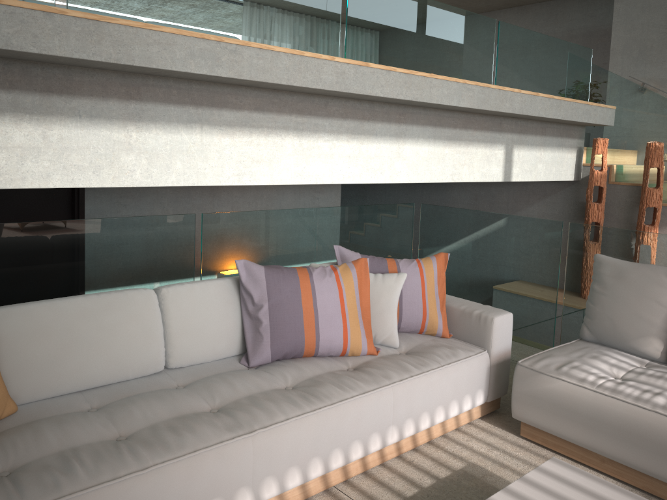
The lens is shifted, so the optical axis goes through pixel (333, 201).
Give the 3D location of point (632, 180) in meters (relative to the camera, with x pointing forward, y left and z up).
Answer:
(5.80, -3.01, 0.22)

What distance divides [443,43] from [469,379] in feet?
8.17

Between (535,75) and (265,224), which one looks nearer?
(265,224)

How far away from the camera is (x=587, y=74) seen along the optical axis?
19.0 feet

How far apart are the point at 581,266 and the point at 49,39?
3546 millimetres

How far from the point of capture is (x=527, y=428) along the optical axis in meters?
2.90

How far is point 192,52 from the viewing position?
2.77 m

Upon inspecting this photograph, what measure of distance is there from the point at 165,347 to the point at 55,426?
0.64m

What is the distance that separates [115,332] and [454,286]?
312 centimetres

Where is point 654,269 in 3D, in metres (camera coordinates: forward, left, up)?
(3.10, -1.73, -0.36)

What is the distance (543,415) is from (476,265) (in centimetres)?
200

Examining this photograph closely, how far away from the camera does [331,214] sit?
452 centimetres

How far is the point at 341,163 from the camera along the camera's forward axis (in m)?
3.86

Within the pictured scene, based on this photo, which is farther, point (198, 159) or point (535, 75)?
point (535, 75)

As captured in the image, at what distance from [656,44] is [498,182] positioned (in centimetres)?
247

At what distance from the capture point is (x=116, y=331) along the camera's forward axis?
2.47 meters

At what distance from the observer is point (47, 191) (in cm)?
436

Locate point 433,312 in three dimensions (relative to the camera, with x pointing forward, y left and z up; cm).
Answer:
(321, -56, -62)

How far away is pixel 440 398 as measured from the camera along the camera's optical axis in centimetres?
280

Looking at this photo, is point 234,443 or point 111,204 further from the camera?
point 111,204

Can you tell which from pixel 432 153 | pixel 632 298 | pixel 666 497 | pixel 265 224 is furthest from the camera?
pixel 432 153

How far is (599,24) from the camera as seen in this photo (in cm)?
994

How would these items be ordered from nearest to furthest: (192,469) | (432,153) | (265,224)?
(192,469) → (265,224) → (432,153)
